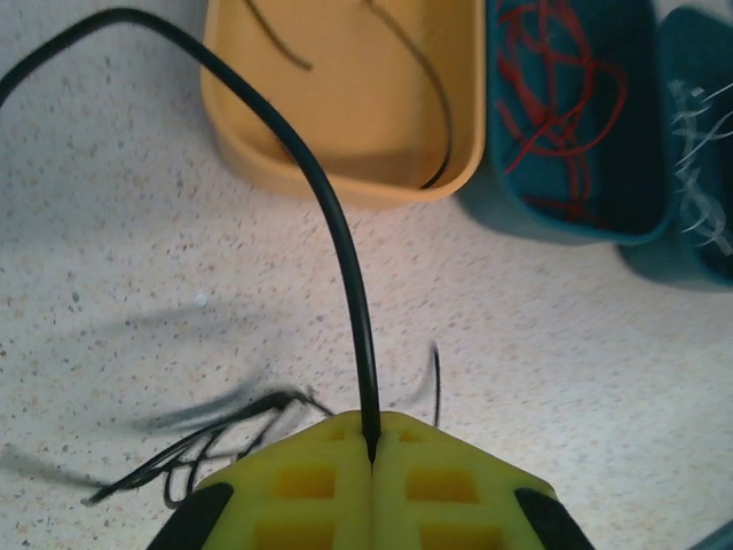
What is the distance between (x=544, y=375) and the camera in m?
0.340

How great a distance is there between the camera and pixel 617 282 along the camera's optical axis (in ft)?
1.259

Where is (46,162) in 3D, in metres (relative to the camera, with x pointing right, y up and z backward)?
(-0.176, 0.062, -0.243)

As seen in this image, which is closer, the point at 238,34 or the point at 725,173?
the point at 238,34

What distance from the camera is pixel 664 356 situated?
390 millimetres

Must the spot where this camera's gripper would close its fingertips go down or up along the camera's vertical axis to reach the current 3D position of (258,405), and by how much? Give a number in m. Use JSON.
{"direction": "down", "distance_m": 0.043}

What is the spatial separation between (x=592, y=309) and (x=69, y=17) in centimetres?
41.9

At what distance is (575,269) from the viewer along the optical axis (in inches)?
14.51

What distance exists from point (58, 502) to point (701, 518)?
471 millimetres

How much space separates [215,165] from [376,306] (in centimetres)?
13.6

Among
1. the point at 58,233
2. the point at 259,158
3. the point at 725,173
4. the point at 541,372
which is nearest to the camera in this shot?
the point at 259,158

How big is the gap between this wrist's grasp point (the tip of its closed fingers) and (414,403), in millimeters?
214

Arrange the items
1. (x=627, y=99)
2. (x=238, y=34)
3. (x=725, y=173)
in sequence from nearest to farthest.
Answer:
(x=238, y=34) < (x=627, y=99) < (x=725, y=173)

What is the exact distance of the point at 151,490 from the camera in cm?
23.6

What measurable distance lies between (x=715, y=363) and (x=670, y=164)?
0.209m

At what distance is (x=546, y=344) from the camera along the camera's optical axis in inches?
13.59

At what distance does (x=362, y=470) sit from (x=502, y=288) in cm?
29.2

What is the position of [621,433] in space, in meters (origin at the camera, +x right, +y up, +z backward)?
(0.207, -0.129, -0.358)

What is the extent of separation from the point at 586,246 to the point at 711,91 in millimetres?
241

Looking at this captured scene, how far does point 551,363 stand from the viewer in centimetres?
34.4

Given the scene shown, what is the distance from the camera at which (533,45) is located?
38.6 cm

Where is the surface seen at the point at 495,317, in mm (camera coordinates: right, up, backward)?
(96, -32, -332)

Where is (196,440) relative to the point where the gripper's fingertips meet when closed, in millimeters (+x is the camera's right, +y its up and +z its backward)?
(-96, -59, -154)

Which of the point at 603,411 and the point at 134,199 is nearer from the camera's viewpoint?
the point at 134,199

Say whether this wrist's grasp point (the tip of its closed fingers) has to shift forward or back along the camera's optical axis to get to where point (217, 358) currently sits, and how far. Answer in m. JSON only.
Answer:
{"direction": "forward", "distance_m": 0.165}

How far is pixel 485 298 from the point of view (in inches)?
13.06

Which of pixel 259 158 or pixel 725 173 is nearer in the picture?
pixel 259 158
